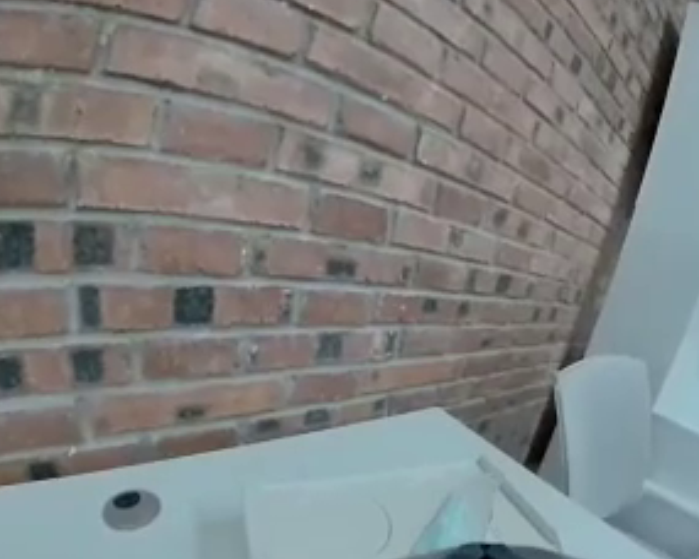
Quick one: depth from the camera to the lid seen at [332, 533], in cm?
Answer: 24
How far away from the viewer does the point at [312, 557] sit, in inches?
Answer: 9
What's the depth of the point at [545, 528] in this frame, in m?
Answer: 0.24
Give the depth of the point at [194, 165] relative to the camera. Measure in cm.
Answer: 39
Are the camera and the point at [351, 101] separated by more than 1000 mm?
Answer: No
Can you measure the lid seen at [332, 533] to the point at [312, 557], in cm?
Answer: 3
